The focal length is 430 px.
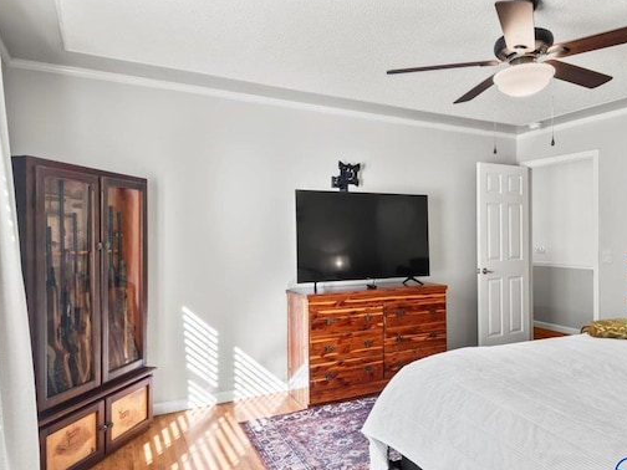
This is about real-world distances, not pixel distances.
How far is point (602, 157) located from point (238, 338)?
382 cm

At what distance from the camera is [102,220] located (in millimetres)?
2810

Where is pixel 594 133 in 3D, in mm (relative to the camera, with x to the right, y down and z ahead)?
(2786, -1007, 4097)

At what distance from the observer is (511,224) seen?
4.57m

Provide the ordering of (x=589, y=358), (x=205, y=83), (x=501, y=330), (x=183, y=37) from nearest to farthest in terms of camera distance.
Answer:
(x=589, y=358) → (x=183, y=37) → (x=205, y=83) → (x=501, y=330)

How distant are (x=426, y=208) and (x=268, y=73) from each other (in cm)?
196

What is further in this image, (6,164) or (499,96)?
(499,96)

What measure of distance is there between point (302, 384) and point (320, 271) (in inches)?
35.9

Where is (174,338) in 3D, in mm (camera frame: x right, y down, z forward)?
(-1052, 795, 3383)

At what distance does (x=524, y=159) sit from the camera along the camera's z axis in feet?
15.9

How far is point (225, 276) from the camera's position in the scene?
3554 millimetres

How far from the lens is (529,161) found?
4.77 metres

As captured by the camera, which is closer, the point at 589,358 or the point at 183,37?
the point at 589,358

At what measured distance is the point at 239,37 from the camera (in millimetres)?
2503

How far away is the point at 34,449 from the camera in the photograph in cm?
212

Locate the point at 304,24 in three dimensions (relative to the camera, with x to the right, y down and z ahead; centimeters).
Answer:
(-5, -112, 232)

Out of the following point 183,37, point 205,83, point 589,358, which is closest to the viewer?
point 589,358

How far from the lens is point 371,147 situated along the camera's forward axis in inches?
163

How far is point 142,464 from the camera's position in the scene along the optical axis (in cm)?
262

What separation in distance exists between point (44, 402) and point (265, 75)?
7.81 ft

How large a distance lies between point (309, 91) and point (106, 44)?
1.42 metres

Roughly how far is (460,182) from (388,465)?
11.2 ft

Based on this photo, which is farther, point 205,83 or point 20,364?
point 205,83
